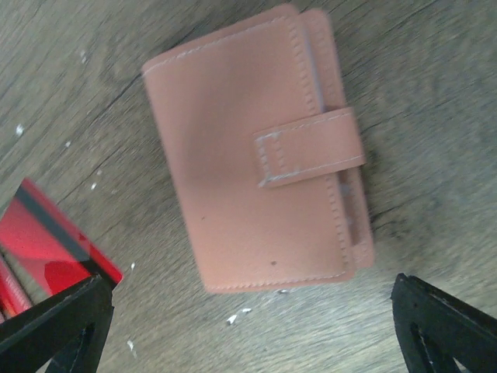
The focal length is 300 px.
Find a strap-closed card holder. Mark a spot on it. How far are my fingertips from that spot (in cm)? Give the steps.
Where the fingertips would meet: pixel (252, 295), depth ≈ 9.5 cm
Strap-closed card holder: pixel (248, 155), depth ≈ 11.9 cm
Forward = object depth − fingertip depth = 11.9 − 9.5 = 2.4 cm
Right of the fingertips ≈ -0.1 cm
Down from the fingertips ≈ -4.6 cm
Total distance = √(forward² + right² + down²) = √(2.4² + (-0.1)² + (-4.6)²) = 5.2 cm
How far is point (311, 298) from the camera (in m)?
0.144
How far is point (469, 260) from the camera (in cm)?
12.3
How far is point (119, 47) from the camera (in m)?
0.149
